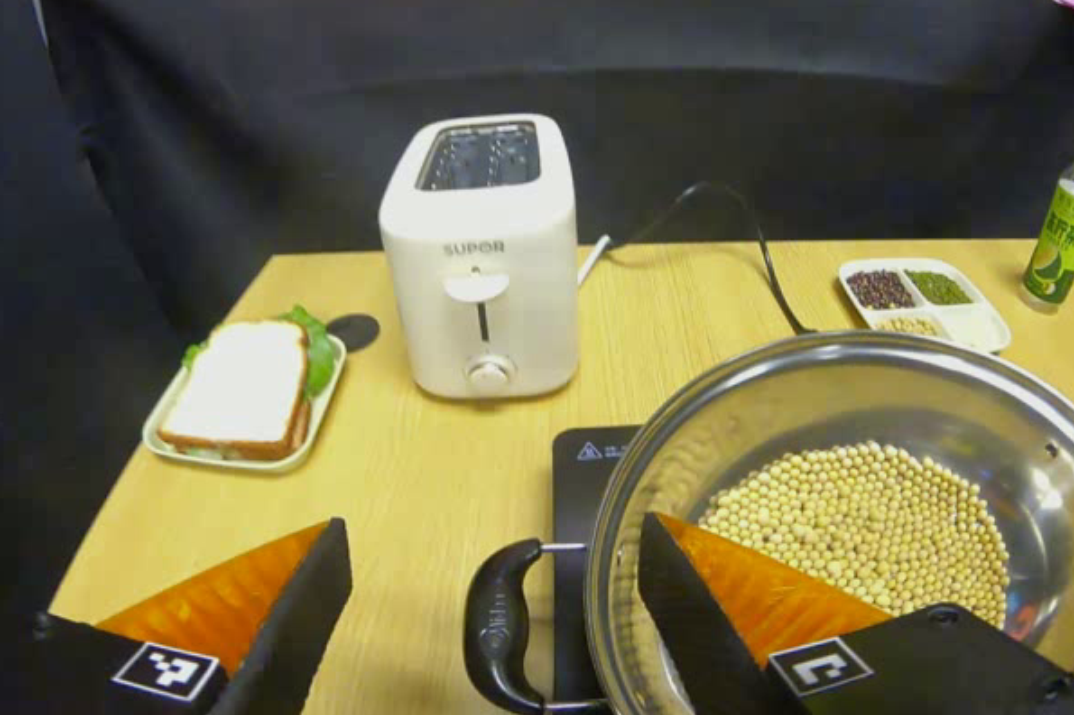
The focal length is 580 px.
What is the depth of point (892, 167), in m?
0.624
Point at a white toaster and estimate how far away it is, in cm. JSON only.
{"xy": [481, 185], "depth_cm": 37.1}
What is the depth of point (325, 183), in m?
0.643
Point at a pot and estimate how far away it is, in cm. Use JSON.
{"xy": [842, 387], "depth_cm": 25.0}
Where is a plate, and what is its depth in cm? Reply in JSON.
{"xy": [152, 441], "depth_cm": 34.5}
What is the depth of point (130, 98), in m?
0.559
